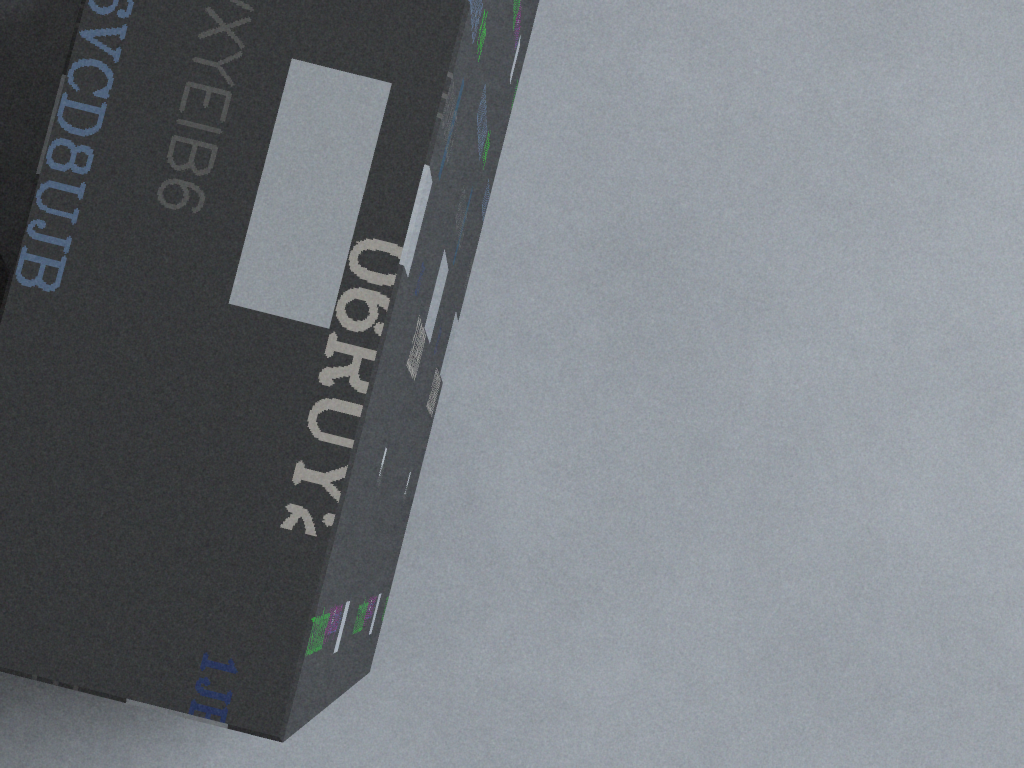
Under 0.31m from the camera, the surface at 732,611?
no
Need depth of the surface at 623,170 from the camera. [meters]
0.747m
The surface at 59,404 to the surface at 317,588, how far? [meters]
0.051m
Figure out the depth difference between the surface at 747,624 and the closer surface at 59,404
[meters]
0.291m
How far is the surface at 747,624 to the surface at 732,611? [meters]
0.005m
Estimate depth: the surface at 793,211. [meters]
0.746m
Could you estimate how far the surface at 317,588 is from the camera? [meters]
0.446m
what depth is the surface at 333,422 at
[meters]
0.448m
